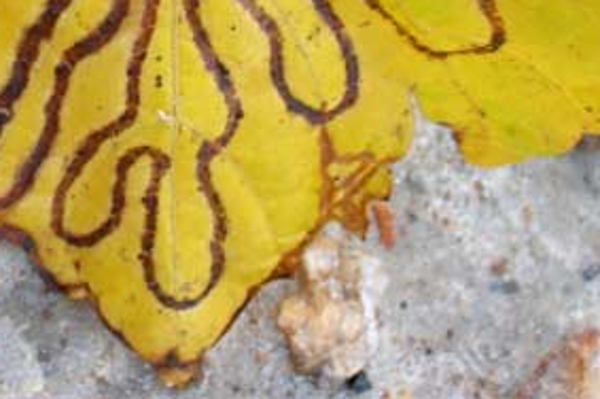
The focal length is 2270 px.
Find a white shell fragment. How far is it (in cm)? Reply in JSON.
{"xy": [333, 306], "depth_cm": 17.6}
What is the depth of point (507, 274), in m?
0.18
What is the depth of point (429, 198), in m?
0.18
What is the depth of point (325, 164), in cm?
16.3
